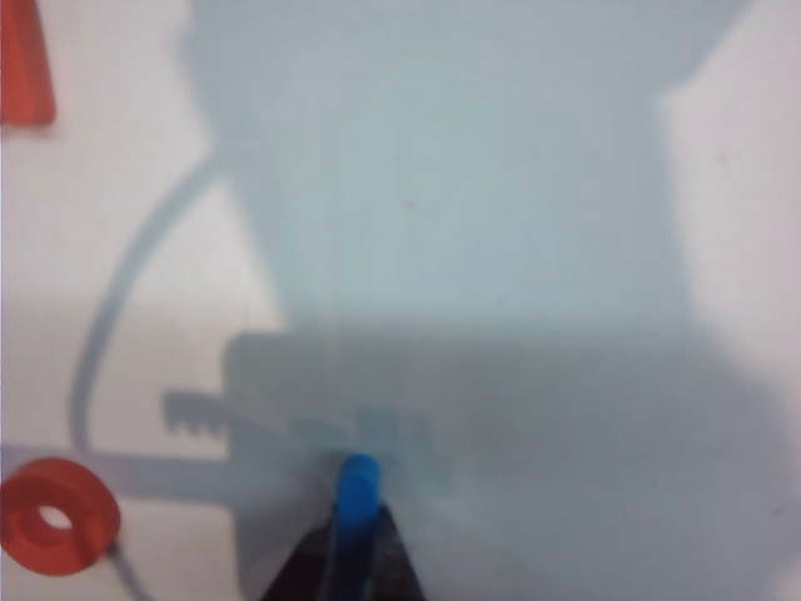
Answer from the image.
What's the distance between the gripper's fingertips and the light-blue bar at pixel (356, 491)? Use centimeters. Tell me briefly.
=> From the end effector fingertips to the light-blue bar at pixel (356, 491) it is 0.5 cm.
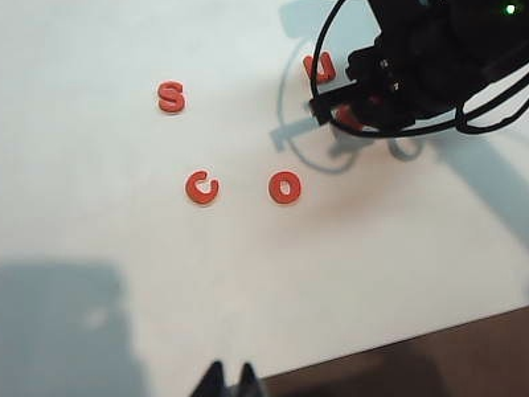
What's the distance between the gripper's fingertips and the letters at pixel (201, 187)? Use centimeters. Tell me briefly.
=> From the end effector fingertips to the letters at pixel (201, 187) it is 35.3 cm.
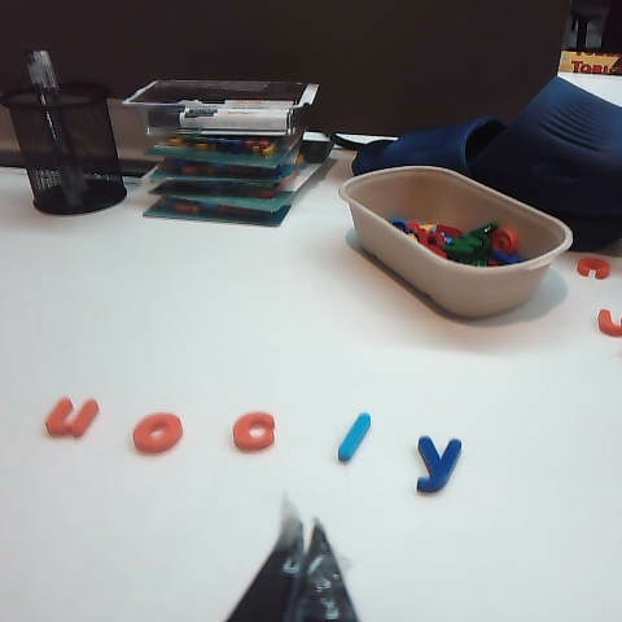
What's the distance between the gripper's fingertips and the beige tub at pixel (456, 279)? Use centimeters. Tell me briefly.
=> From the end effector fingertips to the beige tub at pixel (456, 279) it is 30.0 cm.
